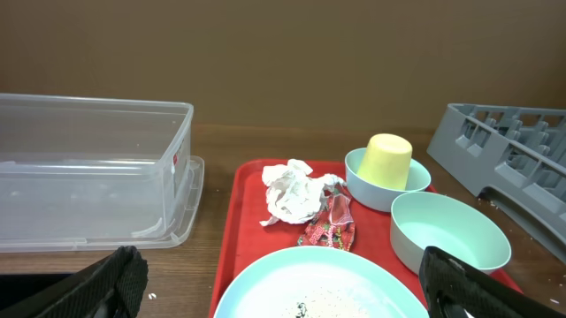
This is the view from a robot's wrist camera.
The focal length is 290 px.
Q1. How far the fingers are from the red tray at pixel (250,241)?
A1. roughly 25.1 cm

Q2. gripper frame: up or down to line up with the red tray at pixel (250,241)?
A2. down

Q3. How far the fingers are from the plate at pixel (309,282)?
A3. roughly 21.0 cm

